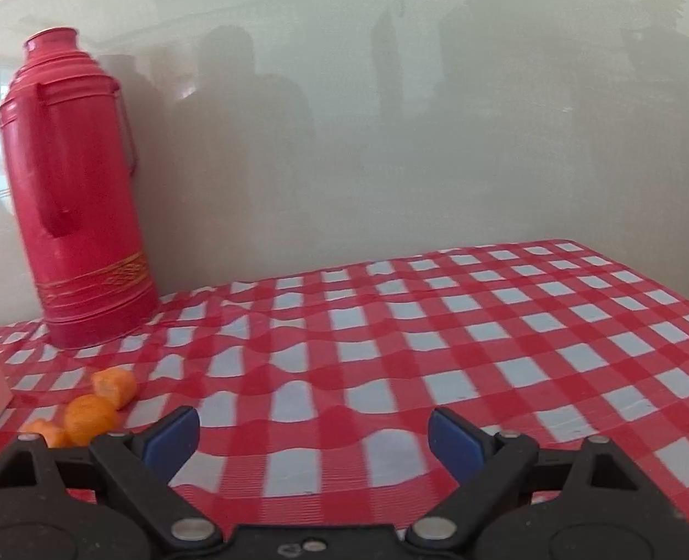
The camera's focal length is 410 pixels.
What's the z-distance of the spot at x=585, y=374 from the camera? 0.246 m
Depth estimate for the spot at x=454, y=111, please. 0.500 m
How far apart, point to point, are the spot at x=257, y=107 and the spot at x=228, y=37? 0.106 m
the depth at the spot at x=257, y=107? 0.472 m
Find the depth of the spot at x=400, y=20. 0.455 m
